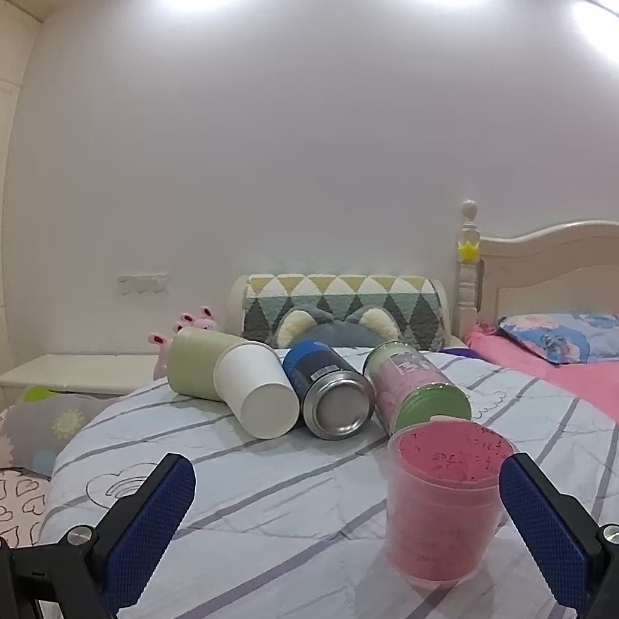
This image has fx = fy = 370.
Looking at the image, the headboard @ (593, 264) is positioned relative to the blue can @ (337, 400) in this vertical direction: up.
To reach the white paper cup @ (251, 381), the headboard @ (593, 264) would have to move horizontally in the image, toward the left.
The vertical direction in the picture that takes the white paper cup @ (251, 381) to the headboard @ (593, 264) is up.
